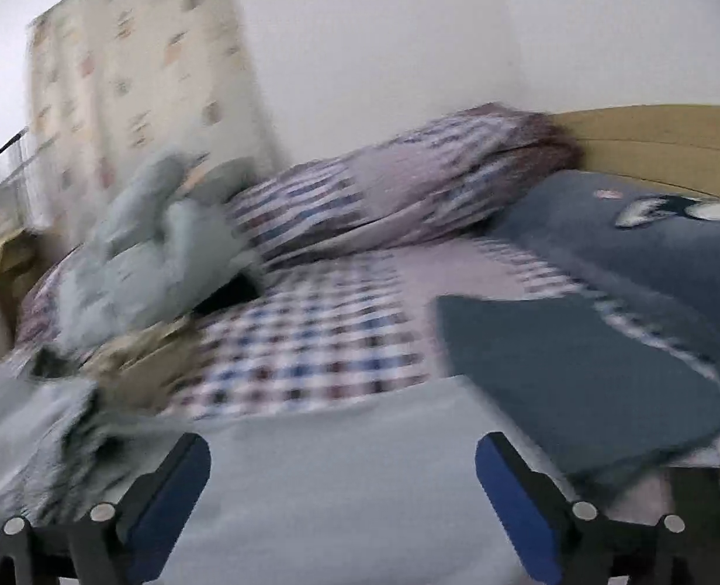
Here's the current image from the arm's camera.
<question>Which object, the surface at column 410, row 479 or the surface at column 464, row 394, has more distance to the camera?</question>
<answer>surface at column 464, row 394</answer>
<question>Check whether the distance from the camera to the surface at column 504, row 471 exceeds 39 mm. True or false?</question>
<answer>True</answer>
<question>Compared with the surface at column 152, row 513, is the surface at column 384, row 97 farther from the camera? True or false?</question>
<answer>True</answer>
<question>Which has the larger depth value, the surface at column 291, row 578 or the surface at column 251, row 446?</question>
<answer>surface at column 251, row 446</answer>
